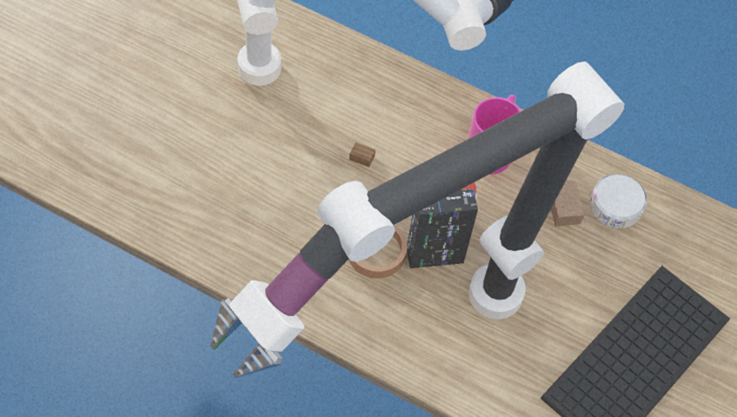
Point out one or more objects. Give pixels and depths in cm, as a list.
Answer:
- can (618, 201): 190.9 cm
- box (567, 206): 190.5 cm

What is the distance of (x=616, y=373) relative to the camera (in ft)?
5.852

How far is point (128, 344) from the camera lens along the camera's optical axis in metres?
2.799

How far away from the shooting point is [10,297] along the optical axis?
2842mm

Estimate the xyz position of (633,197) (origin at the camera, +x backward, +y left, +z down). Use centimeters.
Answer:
(-191.4, -41.9, -1.7)

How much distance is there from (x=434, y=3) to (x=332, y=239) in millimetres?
506

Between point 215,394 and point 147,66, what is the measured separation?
0.977 m

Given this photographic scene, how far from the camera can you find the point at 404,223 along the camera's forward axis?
1.908m

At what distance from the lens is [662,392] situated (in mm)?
1775

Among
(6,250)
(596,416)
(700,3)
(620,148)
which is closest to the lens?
(596,416)

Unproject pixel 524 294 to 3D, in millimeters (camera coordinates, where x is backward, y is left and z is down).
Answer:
(-1823, -235, 130)

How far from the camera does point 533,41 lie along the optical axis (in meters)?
3.304

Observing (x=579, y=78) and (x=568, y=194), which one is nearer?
(x=579, y=78)

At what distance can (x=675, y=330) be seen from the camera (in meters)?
1.822

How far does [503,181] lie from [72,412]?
126.3 centimetres

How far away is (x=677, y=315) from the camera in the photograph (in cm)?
183.5

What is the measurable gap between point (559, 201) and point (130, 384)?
4.133ft

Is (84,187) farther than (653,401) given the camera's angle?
Yes
